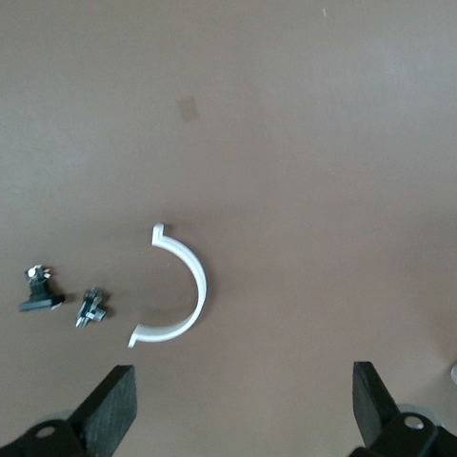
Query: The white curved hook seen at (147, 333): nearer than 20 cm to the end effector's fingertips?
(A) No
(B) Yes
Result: (A)
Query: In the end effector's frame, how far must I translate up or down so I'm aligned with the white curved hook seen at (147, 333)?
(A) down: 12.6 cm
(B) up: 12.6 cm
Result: (A)
